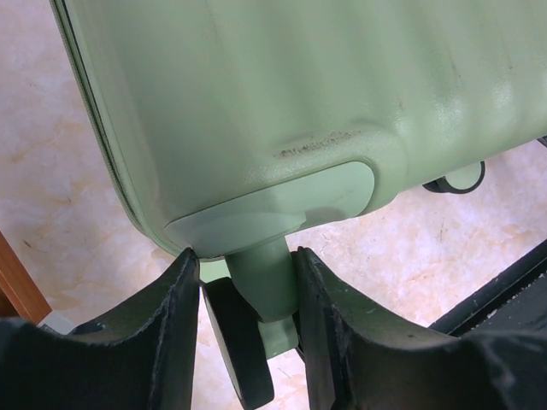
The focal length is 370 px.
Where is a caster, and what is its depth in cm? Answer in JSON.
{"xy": [461, 181], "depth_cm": 43.7}
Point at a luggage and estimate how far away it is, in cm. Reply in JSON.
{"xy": [283, 108], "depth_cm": 11.5}
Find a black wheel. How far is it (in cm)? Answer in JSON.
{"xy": [232, 318], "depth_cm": 13.3}
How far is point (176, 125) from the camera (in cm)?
11.2
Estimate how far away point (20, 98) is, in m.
0.34
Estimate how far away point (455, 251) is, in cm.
46.8
